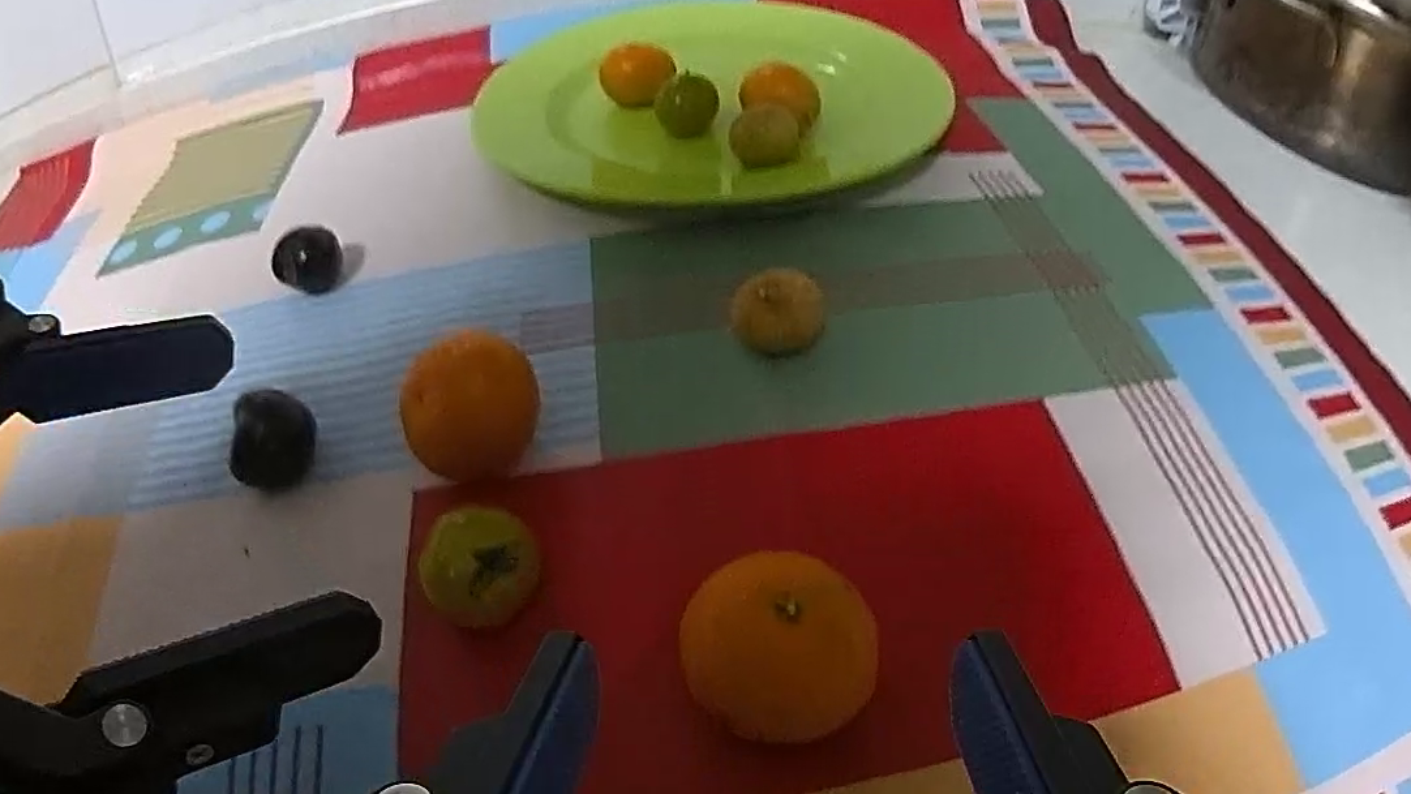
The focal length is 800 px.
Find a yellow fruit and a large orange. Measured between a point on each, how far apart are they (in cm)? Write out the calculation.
Yellow fruit: pixel (780, 308), depth ≈ 23.2 cm
Large orange: pixel (780, 638), depth ≈ 15.1 cm
Offset in the image plane ≈ 7.5 cm
Depth offset = 23.2 − 15.1 = 8.1 cm
Straight-line distance = √(offset in the image plane² + depth offset²) = √(7.5² + 8.1²) = 11.0 cm
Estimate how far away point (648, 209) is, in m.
0.303
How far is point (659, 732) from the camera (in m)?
0.169
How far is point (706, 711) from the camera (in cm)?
17.2
